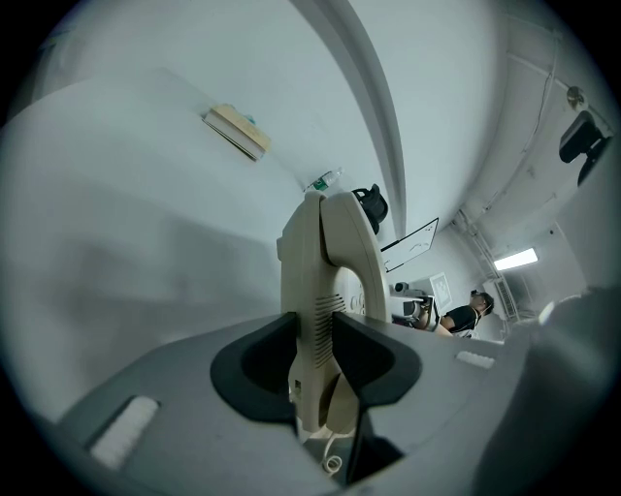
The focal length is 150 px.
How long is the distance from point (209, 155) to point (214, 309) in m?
0.327

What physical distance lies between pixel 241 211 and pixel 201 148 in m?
0.184

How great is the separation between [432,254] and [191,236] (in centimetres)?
445.3

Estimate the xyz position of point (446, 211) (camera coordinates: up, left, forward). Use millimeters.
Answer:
(661, -2601, 2229)

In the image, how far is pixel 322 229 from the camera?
0.109m

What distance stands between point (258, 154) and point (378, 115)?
36.79 inches

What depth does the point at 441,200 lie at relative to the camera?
1.761 m

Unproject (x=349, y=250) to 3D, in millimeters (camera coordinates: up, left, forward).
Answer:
(-3, -26, 102)

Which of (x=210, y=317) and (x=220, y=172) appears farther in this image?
(x=220, y=172)

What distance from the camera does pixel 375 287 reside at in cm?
9.6

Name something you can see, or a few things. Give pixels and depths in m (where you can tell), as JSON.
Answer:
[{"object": "coiled cord", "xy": [334, 463]}, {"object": "telephone", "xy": [325, 261], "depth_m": 0.106}]

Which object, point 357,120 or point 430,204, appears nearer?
point 357,120

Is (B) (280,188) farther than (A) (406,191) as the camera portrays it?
No

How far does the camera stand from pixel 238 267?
21.2 cm

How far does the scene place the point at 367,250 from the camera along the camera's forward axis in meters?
0.099

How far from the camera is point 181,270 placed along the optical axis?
13.6 centimetres

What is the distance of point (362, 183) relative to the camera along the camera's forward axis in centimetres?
127.9

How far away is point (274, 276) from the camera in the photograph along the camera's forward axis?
0.271 m
